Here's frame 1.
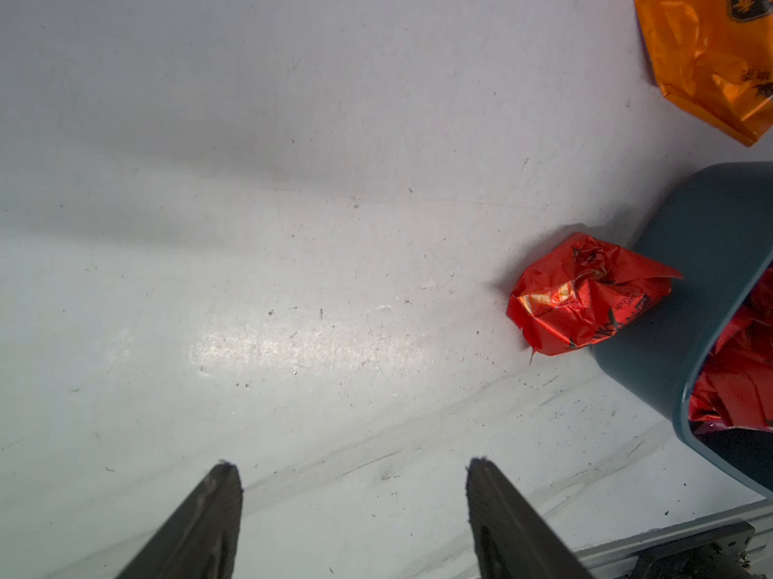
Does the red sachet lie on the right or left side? right
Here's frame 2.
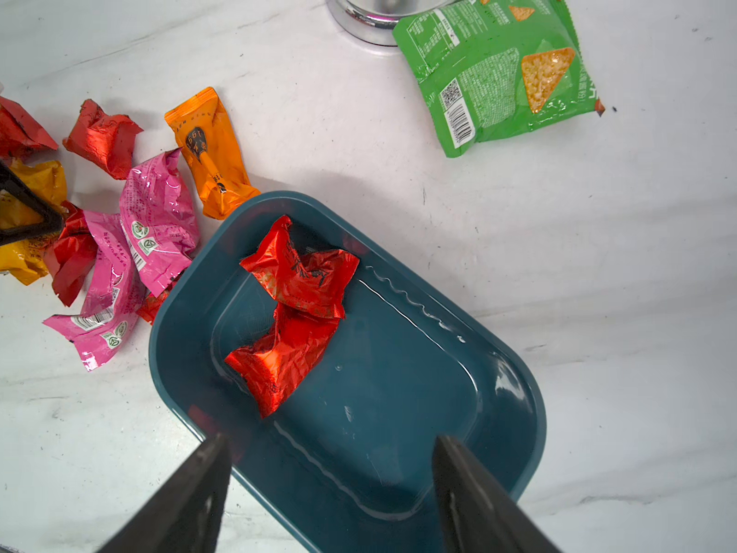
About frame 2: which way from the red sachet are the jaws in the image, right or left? right
